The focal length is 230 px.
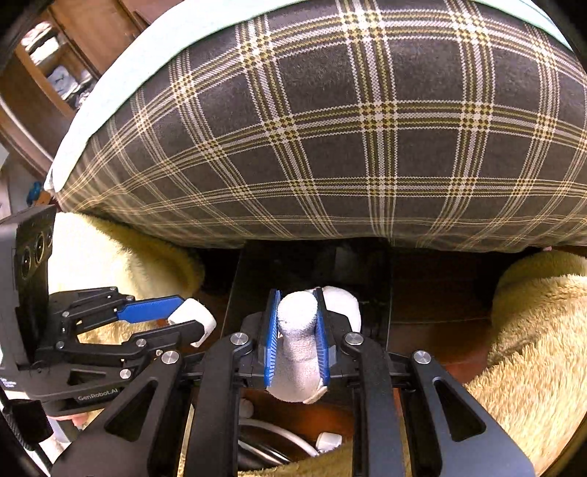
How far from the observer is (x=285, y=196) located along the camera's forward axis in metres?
0.143

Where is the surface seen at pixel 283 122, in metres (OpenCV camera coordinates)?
(-0.004, -0.053, 0.091)

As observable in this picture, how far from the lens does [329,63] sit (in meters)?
0.062

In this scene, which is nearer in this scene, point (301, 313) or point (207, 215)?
point (301, 313)

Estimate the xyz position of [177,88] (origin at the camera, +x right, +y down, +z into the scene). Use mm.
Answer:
(-57, -76, 82)

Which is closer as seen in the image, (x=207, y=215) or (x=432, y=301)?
(x=207, y=215)

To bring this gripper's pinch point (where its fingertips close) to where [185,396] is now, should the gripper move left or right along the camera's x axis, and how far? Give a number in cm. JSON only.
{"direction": "left", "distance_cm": 3.8}

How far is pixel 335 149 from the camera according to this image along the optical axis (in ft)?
0.325

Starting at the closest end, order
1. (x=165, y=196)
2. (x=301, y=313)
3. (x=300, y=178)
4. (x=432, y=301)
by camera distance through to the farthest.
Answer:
1. (x=301, y=313)
2. (x=300, y=178)
3. (x=165, y=196)
4. (x=432, y=301)

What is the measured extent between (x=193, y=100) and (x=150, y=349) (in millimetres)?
132

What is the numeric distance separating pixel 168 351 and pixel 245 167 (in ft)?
0.339

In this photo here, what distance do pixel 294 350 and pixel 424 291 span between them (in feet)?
1.065

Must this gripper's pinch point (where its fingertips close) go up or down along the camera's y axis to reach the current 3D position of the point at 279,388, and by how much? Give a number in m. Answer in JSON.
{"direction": "down", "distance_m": 0.051}

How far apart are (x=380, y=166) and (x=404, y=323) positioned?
1.054 ft

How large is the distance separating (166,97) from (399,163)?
0.403ft

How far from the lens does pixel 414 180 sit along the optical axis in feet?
0.335

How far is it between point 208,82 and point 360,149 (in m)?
0.076

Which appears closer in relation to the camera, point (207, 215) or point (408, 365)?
point (408, 365)

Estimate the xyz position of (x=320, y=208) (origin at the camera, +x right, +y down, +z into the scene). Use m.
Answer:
(0.018, -0.022, 0.147)

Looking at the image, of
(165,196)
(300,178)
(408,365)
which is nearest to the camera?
(408,365)

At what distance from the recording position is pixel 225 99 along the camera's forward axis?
0.278ft

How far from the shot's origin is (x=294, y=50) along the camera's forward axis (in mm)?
60

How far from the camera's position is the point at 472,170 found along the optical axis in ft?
0.264

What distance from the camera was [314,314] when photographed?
100 mm

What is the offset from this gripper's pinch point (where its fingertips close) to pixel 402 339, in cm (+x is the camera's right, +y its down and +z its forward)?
(18.2, 12.7, 18.9)

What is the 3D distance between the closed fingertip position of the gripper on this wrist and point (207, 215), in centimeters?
11.5

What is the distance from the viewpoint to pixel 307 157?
108 millimetres
